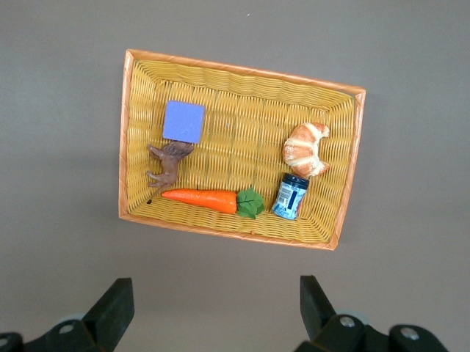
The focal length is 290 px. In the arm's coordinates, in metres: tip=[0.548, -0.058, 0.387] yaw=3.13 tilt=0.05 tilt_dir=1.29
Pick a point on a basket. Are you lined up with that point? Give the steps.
Basket: at (255, 106)
Going straight down, the gripper lands at: (231, 174)
Gap right in the image ~ 0.045 m
Gap up in the image ~ 0.126 m
Image right, in the arm's axes = (cos(yaw), sin(yaw)) = (cos(3.13), sin(3.13)) = (-1.000, 0.012)
Image up, in the arm's axes = (-sin(yaw), cos(yaw)) = (-0.012, -1.000)
Move = gap right * image right + gap up * image up = 0.045 * (-1.000, 0.012) + 0.126 * (-0.012, -1.000) = (-0.047, -0.125) m
Target = tip + move = (0.548, -0.058) + (-0.047, -0.125) = (0.501, -0.183) m
Length of the move = sqrt((-0.047)**2 + (-0.125)**2) = 0.134 m
Lined up (within 0.02 m)? 0.134 >= 0.02, so no
